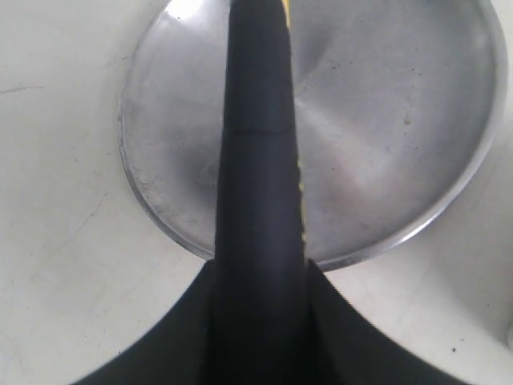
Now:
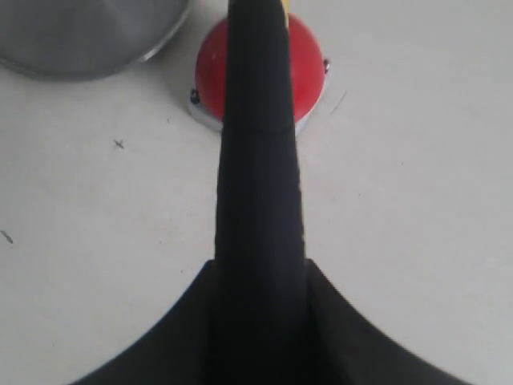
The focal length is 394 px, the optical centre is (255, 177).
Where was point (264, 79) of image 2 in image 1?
moved
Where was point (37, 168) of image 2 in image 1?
out of view
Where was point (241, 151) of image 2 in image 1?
moved
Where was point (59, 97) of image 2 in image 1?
hidden
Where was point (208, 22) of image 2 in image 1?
out of view
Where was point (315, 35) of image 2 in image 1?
out of view
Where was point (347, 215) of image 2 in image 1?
out of view
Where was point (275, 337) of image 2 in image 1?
on the gripper
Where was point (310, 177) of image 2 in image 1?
out of view
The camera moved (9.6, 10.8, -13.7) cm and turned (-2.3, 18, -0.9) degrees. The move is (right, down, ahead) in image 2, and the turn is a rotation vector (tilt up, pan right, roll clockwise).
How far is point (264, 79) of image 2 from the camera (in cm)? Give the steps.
Match in image 1: it moved, so can't triangulate
Estimated depth ≈ 10.2 cm
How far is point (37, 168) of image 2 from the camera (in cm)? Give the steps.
Match in image 1: out of view, so can't triangulate
Estimated depth ≈ 31.1 cm
